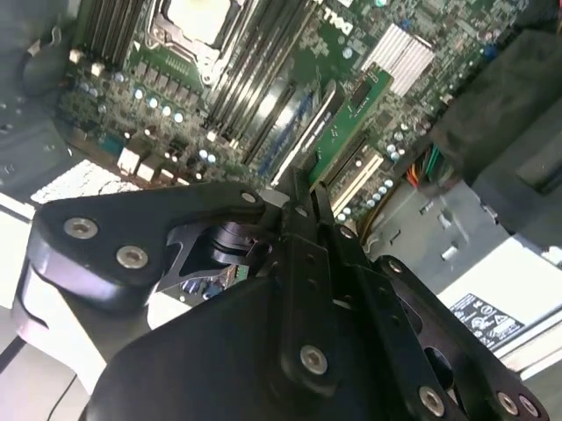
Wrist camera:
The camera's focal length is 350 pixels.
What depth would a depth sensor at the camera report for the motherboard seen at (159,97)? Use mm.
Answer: Roughly 325mm.
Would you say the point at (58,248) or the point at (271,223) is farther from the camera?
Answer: The point at (271,223) is further away.
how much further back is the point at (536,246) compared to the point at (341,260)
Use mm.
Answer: The point at (536,246) is 83mm farther back.
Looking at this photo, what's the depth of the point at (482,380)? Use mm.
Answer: Looks like 86mm.
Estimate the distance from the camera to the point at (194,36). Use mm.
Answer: It's roughly 289mm from the lens.
